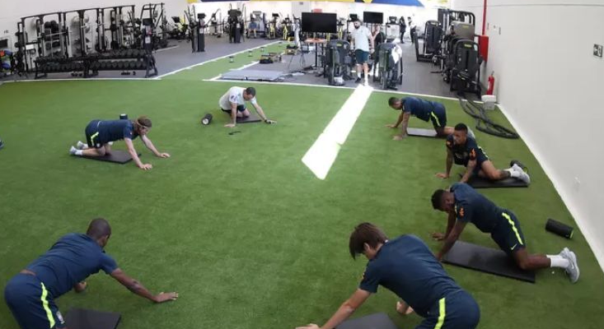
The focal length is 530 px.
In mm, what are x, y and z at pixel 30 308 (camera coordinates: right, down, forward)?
(-1629, 862, 3016)

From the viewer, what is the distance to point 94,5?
57.0 feet

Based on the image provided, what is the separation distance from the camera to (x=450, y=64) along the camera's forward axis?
476 inches

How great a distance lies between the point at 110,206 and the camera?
5.66 meters

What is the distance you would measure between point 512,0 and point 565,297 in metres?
6.91

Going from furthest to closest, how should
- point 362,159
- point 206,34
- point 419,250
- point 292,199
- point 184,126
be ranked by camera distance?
point 206,34 > point 184,126 > point 362,159 > point 292,199 > point 419,250

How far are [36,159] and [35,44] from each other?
904 centimetres

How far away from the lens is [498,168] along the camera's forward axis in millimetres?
7046

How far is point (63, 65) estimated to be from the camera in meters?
13.9

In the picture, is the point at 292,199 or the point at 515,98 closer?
the point at 292,199

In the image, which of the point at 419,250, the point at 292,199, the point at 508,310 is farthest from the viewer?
the point at 292,199

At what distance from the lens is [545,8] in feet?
24.1

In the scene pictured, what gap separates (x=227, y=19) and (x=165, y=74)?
35.0 feet

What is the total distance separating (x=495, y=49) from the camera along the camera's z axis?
10.8 m

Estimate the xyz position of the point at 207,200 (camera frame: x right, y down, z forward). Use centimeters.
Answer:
(-108, 41, 586)

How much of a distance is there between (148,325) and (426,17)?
21019 millimetres

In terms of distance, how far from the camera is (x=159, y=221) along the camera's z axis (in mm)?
5338

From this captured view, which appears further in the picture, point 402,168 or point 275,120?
point 275,120

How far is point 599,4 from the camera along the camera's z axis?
209 inches

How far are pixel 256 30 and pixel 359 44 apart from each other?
36.0ft

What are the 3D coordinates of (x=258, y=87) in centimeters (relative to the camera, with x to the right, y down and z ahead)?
(-101, -176, 1201)

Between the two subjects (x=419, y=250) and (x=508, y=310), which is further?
(x=508, y=310)

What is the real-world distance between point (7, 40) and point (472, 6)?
12.6 metres
